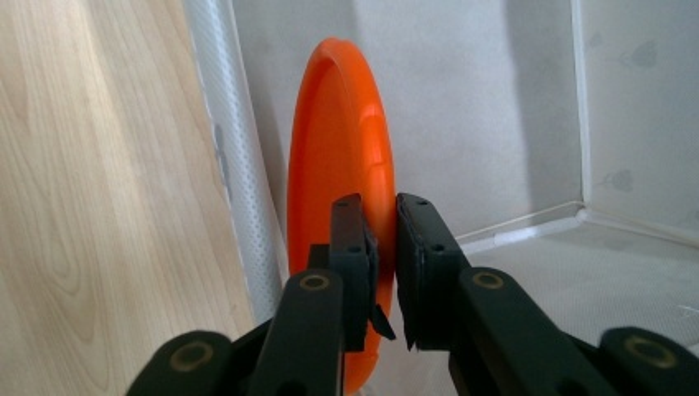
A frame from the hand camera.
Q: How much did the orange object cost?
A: I can't tell its price from the photo.
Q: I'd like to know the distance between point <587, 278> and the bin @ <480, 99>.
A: 15.0 cm
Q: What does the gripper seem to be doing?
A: Moving an orange dish
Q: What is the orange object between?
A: It is between the two black jaws of the gripper.
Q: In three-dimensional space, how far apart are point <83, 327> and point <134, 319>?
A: 3.4 cm
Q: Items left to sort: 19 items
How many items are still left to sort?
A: There are 19 items left to sort.
